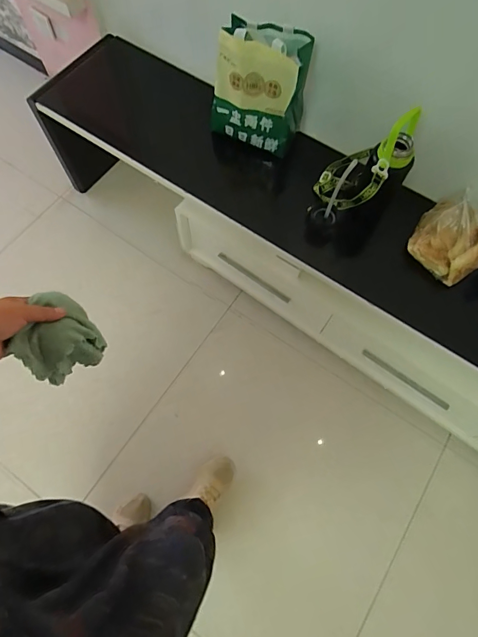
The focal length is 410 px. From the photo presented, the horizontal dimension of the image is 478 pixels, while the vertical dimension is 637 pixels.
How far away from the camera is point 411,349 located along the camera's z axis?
43.15 inches

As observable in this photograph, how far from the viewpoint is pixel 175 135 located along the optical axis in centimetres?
128.9

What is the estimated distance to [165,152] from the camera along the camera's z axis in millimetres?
1325

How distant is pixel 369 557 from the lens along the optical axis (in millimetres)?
1233

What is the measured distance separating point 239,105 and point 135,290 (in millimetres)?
786

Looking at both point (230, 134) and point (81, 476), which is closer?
point (230, 134)

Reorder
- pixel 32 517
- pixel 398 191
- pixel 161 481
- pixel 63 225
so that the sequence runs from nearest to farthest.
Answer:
pixel 32 517 → pixel 398 191 → pixel 161 481 → pixel 63 225

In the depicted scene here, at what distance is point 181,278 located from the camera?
1.53 meters

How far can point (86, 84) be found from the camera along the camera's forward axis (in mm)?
1267

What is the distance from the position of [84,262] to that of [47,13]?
1002mm

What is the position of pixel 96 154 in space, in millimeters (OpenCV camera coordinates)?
(-525, -606, 1466)

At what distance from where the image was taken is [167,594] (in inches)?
24.27

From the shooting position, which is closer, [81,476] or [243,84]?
[243,84]

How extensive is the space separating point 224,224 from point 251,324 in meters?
0.41

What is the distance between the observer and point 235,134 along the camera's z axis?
1.14m

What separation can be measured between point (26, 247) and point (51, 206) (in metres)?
0.20

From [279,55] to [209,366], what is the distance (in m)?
0.99

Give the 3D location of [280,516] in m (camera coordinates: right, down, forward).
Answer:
(0.138, 0.654, 1.376)

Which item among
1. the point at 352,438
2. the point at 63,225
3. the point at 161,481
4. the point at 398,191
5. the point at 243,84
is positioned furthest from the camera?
the point at 63,225

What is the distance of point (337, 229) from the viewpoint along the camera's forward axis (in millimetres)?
1218

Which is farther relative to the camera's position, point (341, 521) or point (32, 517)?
point (341, 521)

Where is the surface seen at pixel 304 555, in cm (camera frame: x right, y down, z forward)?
(20.2, 72.9, 128.6)

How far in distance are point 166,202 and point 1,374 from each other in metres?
0.83
